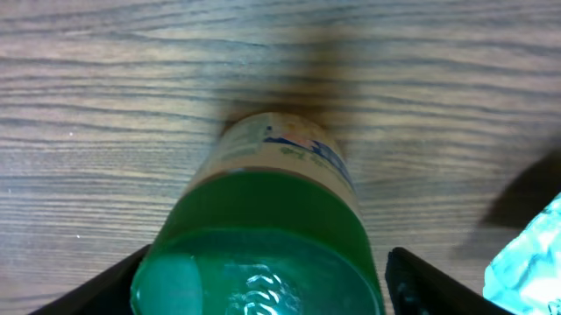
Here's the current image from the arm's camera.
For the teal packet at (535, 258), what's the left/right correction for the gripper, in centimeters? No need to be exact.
right 11
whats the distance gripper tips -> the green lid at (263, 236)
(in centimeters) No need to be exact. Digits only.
3
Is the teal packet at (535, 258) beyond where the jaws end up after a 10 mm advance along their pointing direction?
yes
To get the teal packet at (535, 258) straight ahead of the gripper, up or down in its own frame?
down
